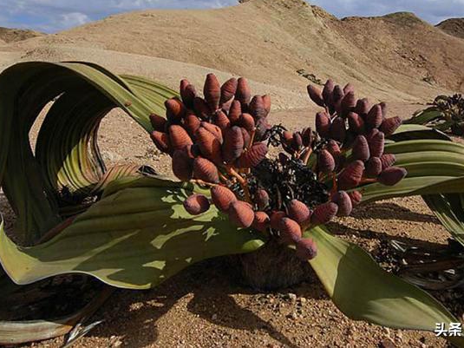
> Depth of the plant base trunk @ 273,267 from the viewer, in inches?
About 52.6 inches.
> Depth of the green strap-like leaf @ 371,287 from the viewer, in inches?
About 44.7 inches.
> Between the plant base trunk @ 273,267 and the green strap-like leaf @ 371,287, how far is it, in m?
About 0.254 metres.
